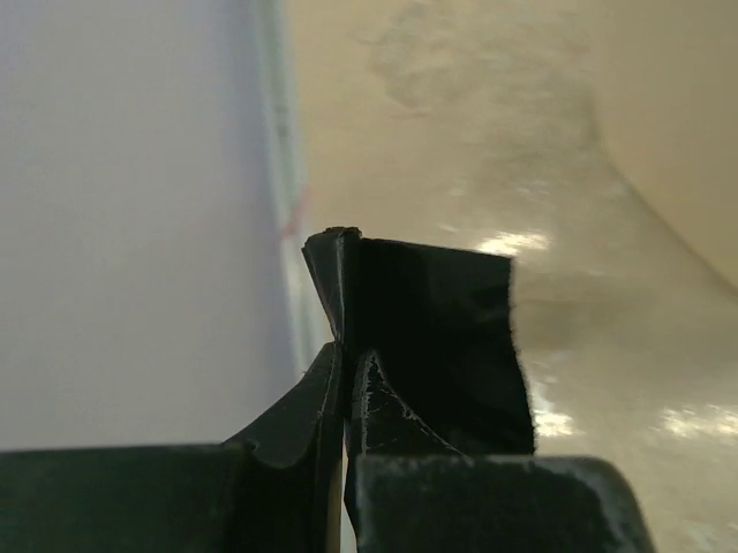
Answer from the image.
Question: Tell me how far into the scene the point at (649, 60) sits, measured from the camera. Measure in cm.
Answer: 25.6 centimeters from the camera.

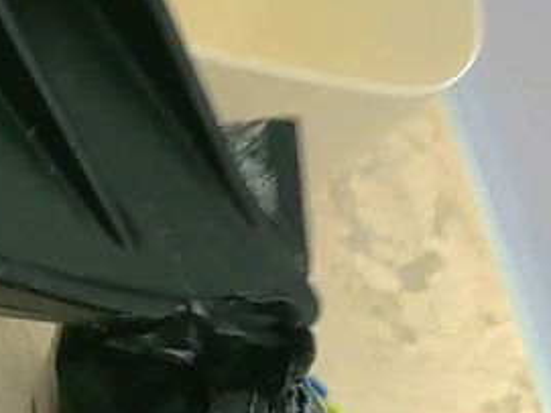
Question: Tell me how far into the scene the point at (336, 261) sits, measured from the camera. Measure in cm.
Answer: 59.2 centimeters from the camera.

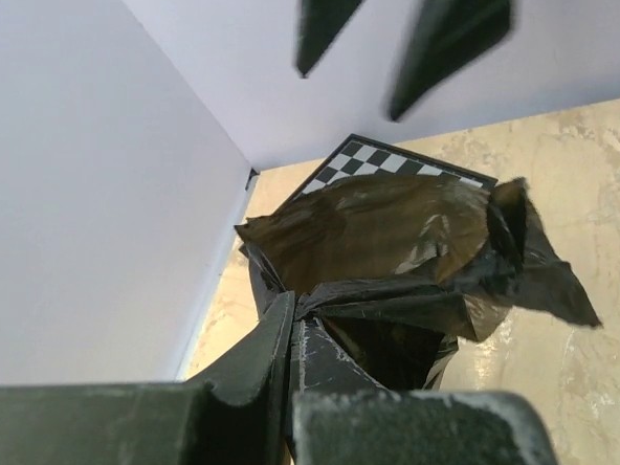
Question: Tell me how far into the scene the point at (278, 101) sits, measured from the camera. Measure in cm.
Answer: 77.9 centimeters from the camera.

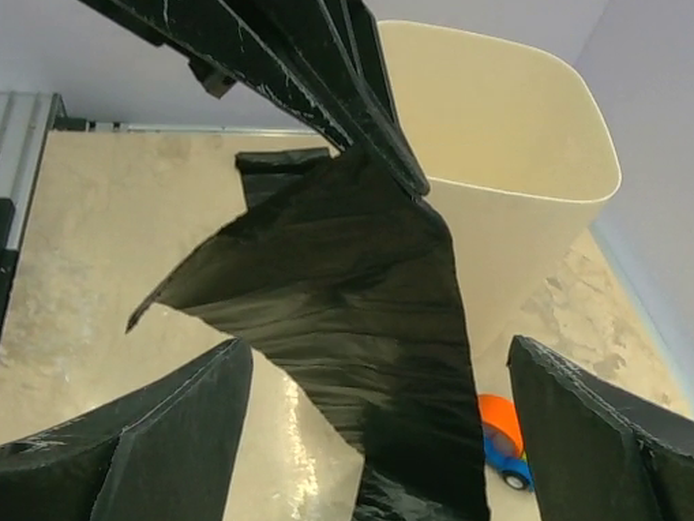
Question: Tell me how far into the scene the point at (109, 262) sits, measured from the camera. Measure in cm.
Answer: 58.9 centimeters from the camera.

